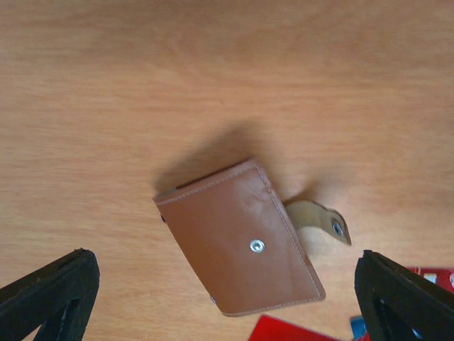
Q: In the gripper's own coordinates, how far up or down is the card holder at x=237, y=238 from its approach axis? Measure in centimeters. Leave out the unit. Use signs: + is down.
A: 4.3
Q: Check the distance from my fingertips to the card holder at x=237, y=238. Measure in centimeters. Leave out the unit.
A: 8.0
